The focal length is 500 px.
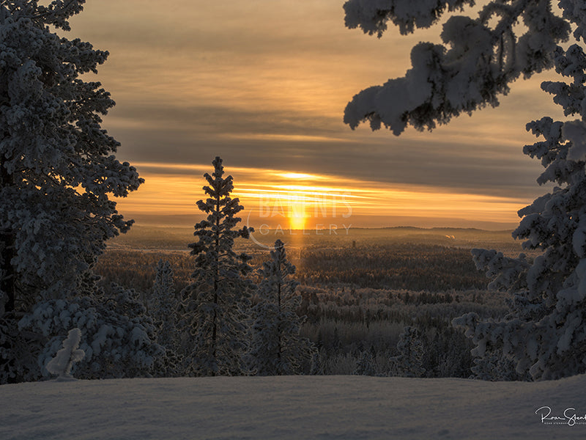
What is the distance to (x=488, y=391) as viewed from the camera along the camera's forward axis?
19.9 feet

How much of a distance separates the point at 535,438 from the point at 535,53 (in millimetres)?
4217

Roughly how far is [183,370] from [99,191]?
20.8m

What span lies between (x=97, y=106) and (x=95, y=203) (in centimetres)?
308

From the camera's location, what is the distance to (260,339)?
2620 centimetres

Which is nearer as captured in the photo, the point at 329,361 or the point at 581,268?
the point at 581,268

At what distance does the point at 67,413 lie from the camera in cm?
563

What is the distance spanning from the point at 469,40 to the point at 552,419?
3.95 metres

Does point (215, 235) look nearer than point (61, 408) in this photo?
No

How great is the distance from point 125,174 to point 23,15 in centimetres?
470

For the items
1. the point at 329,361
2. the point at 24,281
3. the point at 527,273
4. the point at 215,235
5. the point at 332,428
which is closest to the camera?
the point at 332,428

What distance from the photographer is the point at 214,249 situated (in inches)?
909

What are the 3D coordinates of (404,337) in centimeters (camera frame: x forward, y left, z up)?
(3278, -730, -768)

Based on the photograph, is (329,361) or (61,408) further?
(329,361)

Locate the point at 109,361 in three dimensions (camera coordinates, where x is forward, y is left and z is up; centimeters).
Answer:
(1319, 478, -370)

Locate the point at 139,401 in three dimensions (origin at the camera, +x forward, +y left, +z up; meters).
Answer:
(6.15, 1.87, -2.21)

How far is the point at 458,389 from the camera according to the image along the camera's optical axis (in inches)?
251

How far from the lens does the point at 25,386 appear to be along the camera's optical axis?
295 inches

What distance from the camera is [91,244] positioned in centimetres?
1402

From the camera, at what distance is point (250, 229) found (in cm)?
2293

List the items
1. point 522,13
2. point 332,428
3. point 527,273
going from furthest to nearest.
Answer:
point 527,273 → point 522,13 → point 332,428

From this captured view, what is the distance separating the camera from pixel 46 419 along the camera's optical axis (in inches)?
214

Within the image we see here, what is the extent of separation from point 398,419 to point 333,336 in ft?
236
